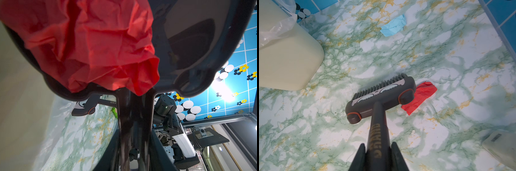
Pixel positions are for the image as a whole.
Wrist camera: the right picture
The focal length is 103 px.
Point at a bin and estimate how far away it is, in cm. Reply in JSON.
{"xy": [268, 61], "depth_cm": 23.0}
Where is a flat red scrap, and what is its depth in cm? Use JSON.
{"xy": [420, 95], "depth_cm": 24.5}
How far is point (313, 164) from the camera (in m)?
0.293
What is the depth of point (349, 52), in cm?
33.7
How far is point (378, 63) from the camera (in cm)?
30.2
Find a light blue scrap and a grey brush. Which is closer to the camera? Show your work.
Light blue scrap: at (394, 25), depth: about 29.5 cm
Grey brush: at (380, 95), depth: about 17.2 cm
Compare the depths: 17.2 < 29.5
Closer to the camera: grey brush
